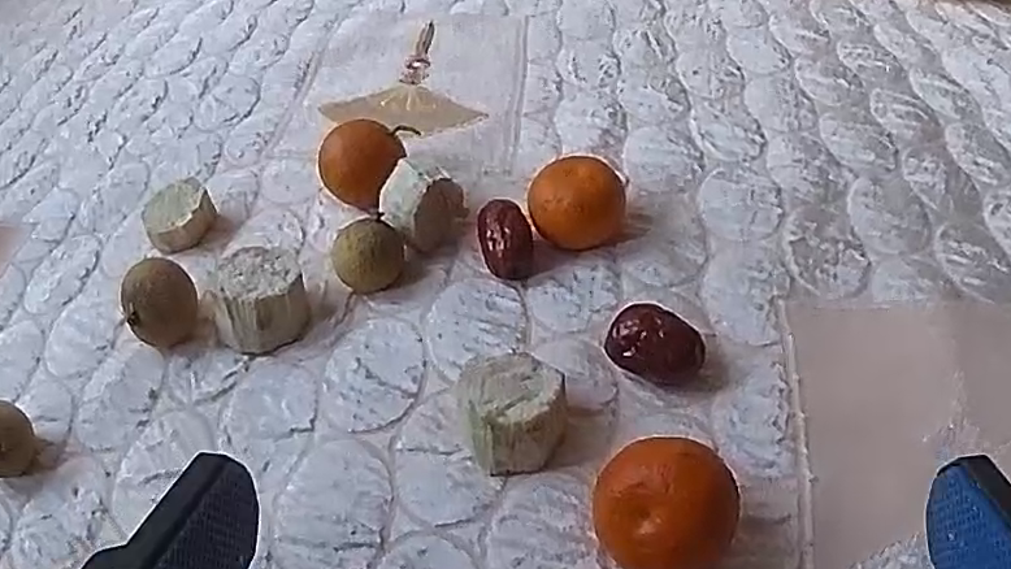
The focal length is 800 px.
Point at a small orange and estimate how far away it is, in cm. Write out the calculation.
Position in the image: (663, 495)
Edges: (591, 509), (738, 509)
Apparent size = 738 - 591 = 147 px
True size: about 3.3 cm
Depth = focal length * true size / apparent size = 800 * 3.3 / 147 = 18.0 cm
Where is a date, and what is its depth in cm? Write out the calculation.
Position in the image: (649, 343)
Edges: (611, 322), (701, 367)
Apparent size = sqrt((701 - 611)^2 + (367 - 322)^2) = 101 px
True size: about 2.8 cm
Depth = focal length * true size / apparent size = 800 * 2.8 / 101 = 22.2 cm
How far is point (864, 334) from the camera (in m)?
0.237
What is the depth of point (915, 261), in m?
0.262
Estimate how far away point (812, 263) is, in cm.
26.3
